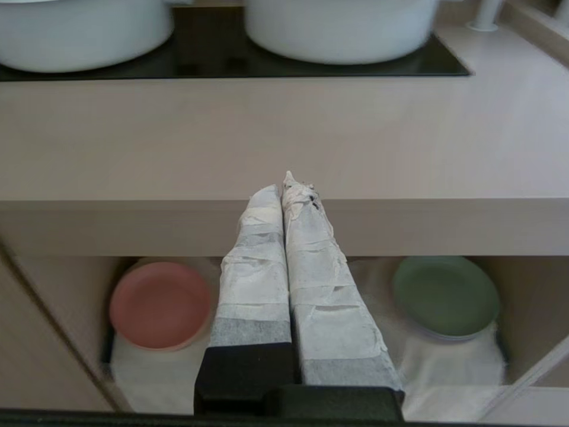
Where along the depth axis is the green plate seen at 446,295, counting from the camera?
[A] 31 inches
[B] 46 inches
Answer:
[A]
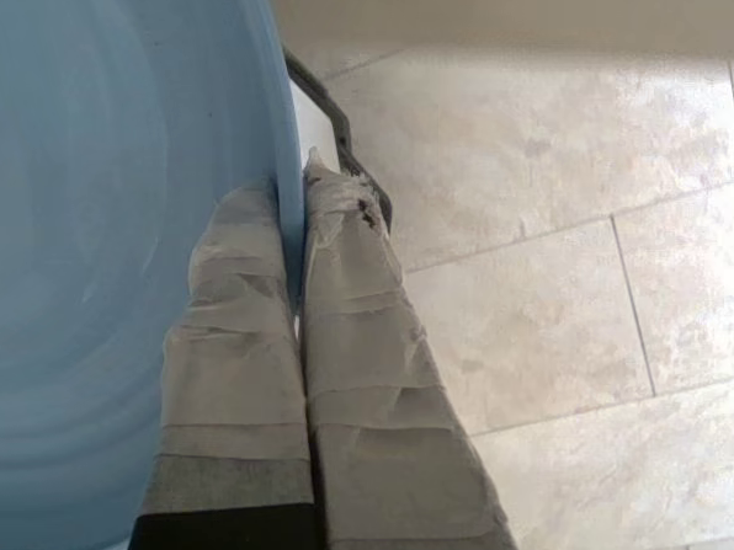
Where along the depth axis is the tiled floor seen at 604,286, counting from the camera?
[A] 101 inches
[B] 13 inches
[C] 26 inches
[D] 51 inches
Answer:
[D]
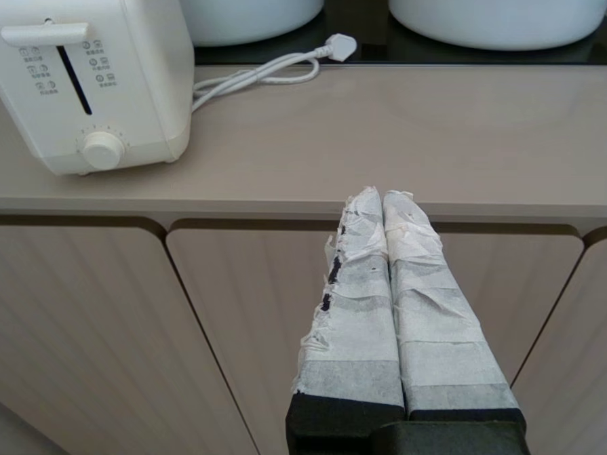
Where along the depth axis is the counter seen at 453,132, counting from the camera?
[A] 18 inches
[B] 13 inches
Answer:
[A]
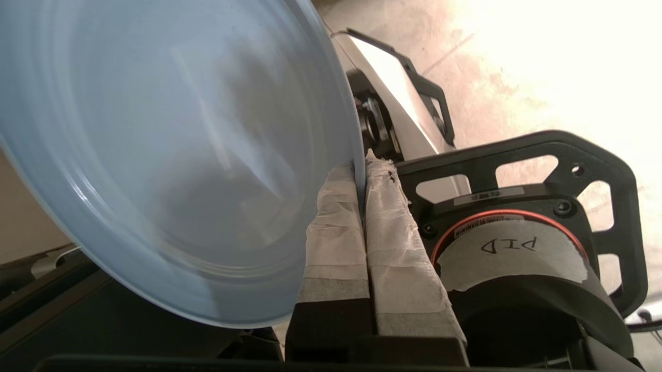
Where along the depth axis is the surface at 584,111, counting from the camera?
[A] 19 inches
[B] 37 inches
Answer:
[B]
